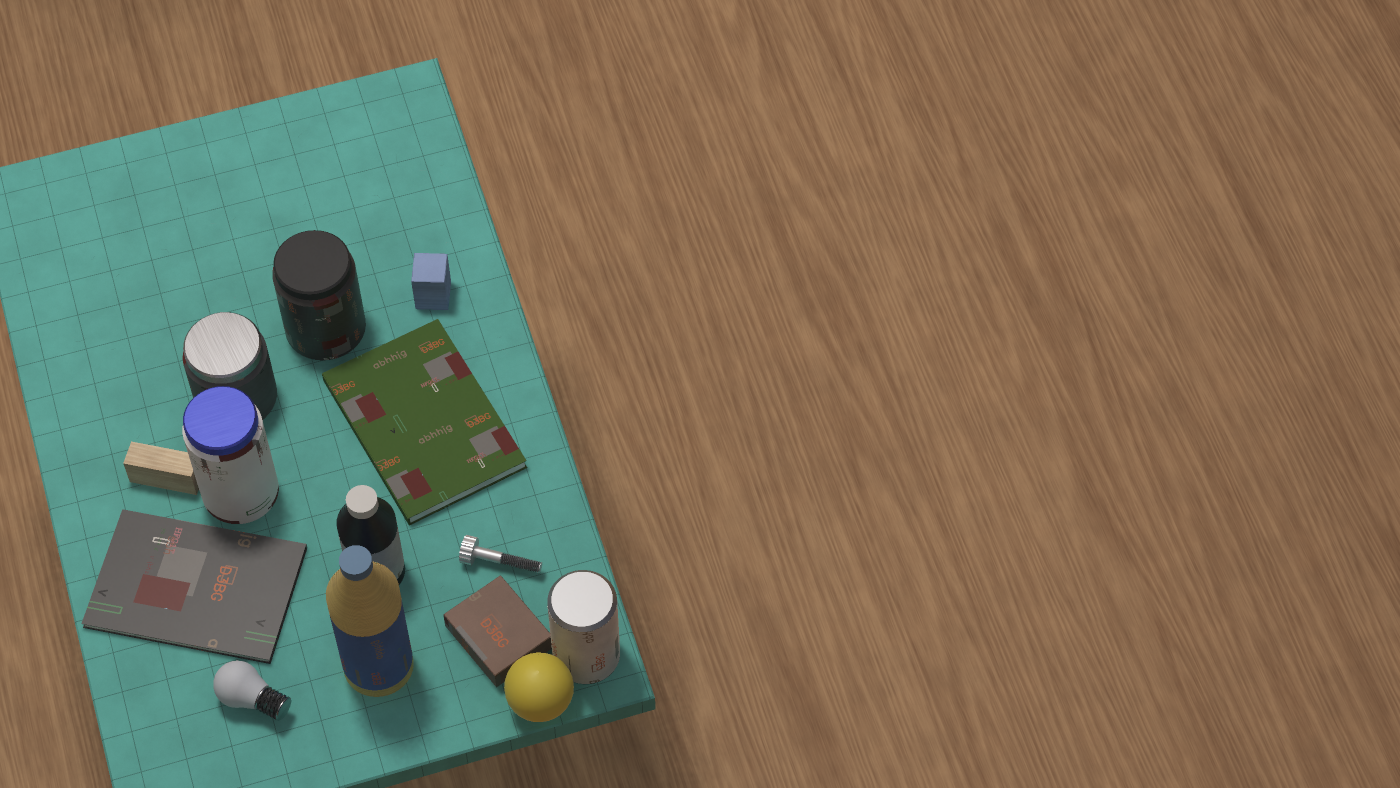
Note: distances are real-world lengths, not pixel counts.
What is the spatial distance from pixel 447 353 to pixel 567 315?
0.822 metres

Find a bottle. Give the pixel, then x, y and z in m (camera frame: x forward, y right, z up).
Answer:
(369, 624), at (2.662, -0.306, -0.214)

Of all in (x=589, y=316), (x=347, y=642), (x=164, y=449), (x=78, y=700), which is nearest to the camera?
(x=347, y=642)

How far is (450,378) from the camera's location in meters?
2.963

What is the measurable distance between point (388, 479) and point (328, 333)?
0.168 metres

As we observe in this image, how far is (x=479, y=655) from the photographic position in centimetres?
278.6

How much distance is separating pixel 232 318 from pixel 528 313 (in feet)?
3.065

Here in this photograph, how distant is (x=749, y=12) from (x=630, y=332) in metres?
0.558

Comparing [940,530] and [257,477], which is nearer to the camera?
[257,477]

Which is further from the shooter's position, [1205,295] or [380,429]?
[1205,295]

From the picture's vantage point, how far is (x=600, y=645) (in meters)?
2.732

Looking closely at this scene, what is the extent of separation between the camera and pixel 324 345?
116.56 inches

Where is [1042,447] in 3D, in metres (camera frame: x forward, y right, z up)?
(3.688, 0.440, -0.069)

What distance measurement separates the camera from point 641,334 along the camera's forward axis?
148.73 inches

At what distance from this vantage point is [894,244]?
3851mm

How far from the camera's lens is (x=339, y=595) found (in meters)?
2.652

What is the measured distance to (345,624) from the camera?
8.745 ft

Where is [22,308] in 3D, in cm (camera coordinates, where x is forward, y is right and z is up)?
(302.6, -71.4, 9.0)
